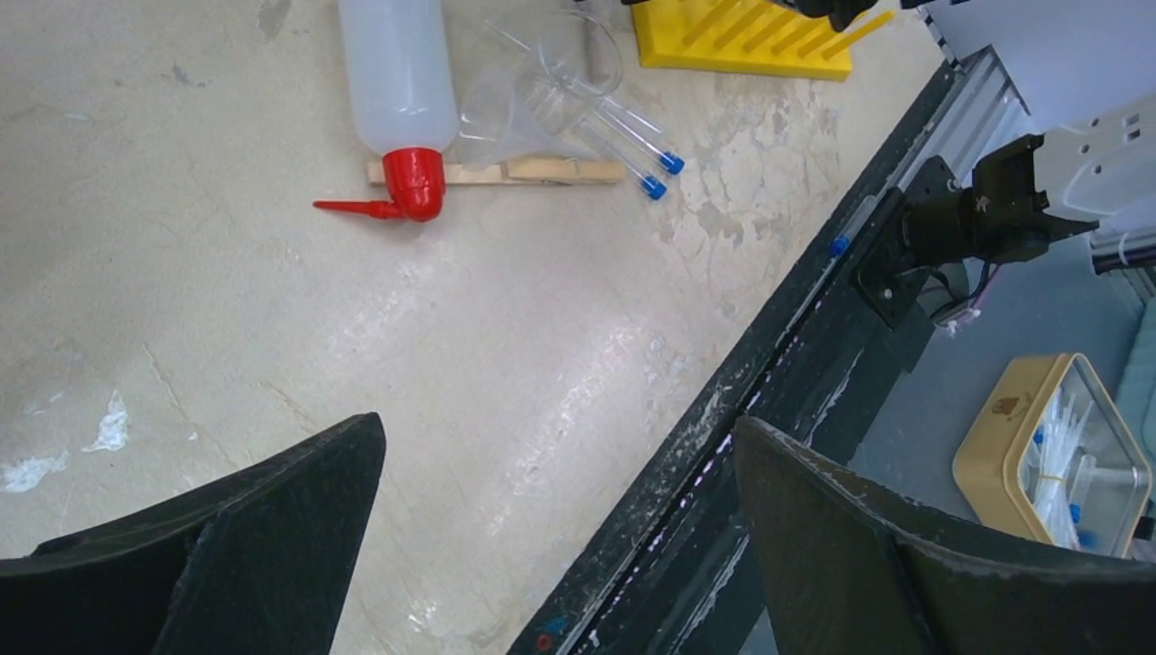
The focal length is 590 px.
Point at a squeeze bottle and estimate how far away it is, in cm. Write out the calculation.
Location: (391, 27)
Opposite edges: (351, 102), (458, 114)
Size in the image = sqrt((458 - 351)^2 + (114 - 102)^2) = 108 px
Actual size ≈ 5.9 cm
Depth = focal length * actual size / size in the image = 590 * 5.9 / 108 = 32.2 cm
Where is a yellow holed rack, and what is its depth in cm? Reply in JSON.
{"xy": [708, 34], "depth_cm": 47.9}
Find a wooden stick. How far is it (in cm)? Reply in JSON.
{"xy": [536, 169], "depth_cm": 39.4}
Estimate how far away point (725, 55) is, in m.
0.483
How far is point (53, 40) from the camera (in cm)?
29.8
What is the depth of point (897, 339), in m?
0.551
